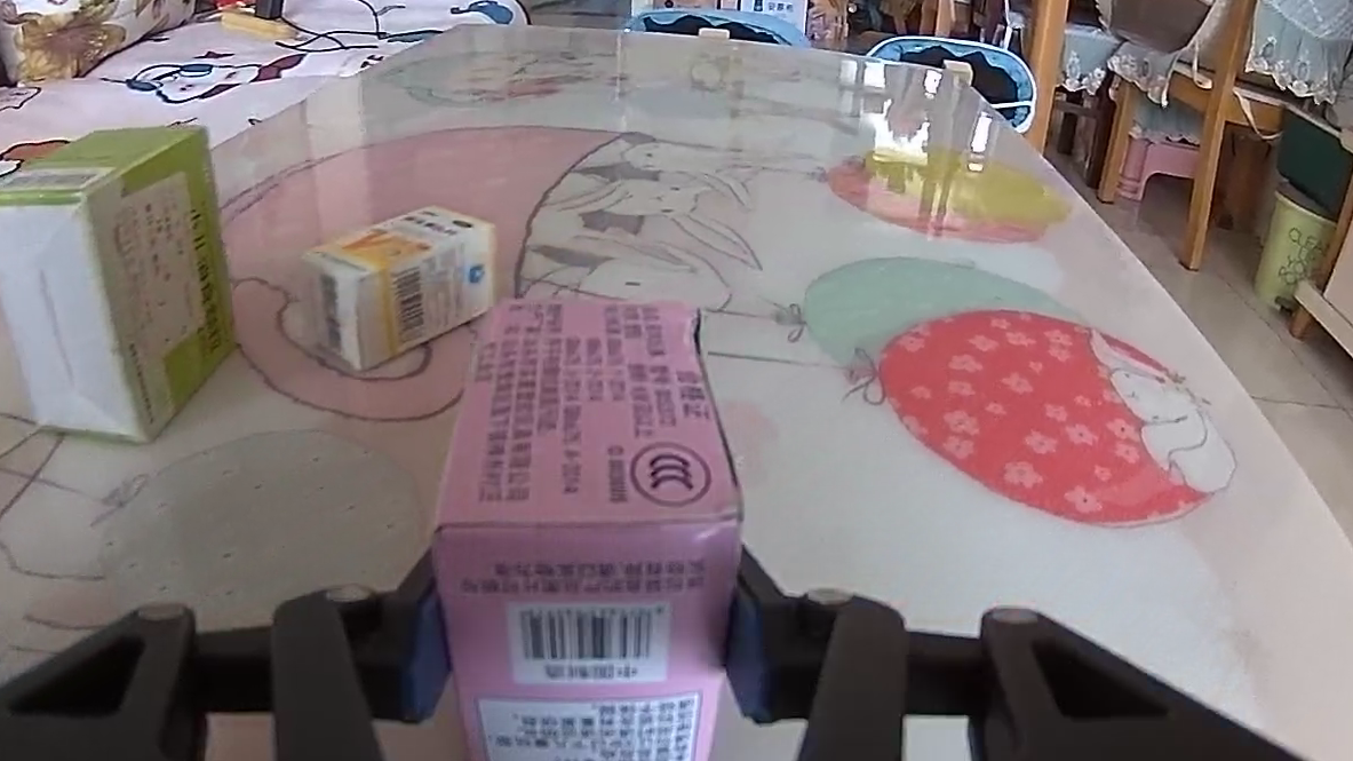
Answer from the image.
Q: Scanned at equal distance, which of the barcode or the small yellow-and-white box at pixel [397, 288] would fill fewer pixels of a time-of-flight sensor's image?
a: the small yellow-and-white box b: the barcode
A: b
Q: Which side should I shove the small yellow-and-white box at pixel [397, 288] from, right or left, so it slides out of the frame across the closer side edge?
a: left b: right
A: b
